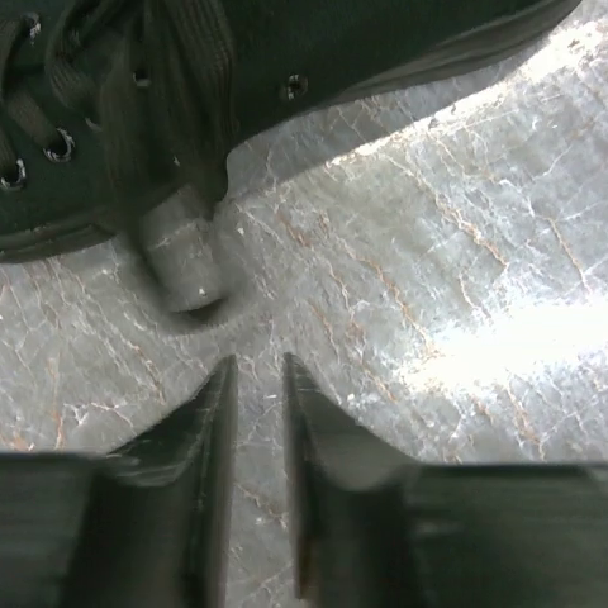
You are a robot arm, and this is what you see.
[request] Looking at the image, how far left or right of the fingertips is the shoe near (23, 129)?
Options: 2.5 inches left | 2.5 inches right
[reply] 2.5 inches left
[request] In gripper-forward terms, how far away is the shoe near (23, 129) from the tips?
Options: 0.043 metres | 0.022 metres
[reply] 0.043 metres
